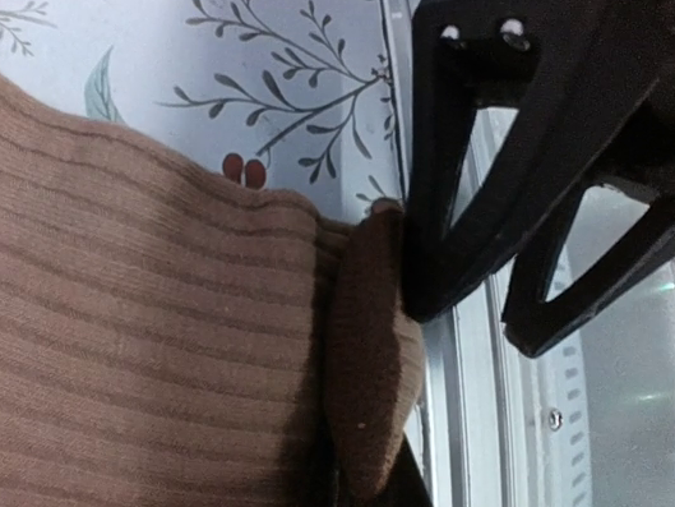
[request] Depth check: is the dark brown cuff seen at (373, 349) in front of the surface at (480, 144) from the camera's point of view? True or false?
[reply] true
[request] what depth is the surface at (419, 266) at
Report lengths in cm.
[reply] I'd say 9.4 cm.
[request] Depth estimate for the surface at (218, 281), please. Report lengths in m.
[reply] The camera is 0.087 m from the surface at (218, 281).
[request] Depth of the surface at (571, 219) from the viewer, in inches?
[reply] Roughly 4.8 in from the viewpoint.
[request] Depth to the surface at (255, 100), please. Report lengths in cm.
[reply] The camera is 11.4 cm from the surface at (255, 100).
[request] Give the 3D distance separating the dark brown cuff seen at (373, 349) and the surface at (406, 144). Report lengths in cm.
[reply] Just about 8.9 cm.
